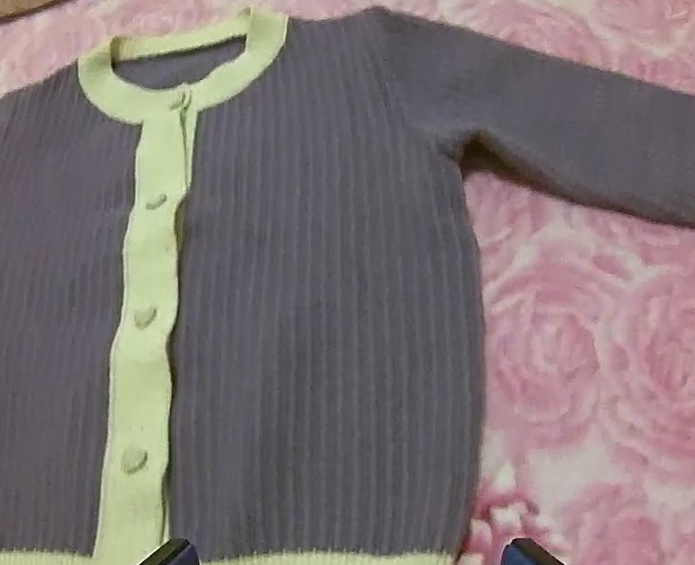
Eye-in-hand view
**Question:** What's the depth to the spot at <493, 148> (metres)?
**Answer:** approximately 0.476 m

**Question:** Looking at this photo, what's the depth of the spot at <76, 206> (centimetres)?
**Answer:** approximately 52.9 cm

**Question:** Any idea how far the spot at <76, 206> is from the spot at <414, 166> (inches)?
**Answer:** approximately 10.9 in

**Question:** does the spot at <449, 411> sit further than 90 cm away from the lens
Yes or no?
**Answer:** no

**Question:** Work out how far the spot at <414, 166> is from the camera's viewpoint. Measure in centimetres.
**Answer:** approximately 47.9 cm

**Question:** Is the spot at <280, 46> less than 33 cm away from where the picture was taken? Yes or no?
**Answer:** no

